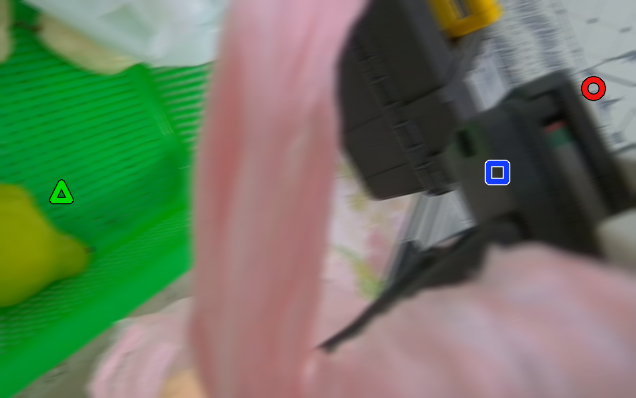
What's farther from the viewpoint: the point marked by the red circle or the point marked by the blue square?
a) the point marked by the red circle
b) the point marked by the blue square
a
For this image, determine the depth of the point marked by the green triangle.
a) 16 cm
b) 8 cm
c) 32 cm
c
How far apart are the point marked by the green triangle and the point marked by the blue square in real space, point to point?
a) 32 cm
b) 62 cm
a
